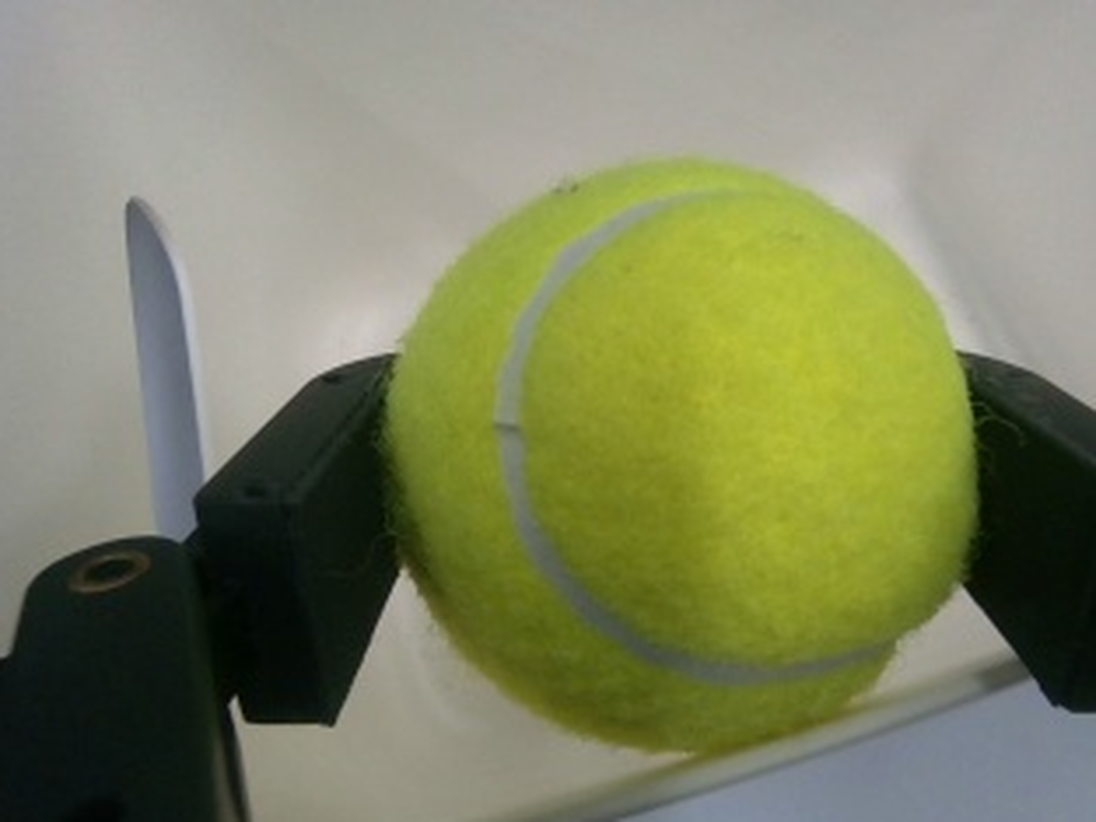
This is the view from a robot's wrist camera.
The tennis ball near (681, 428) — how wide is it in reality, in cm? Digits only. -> 6.4
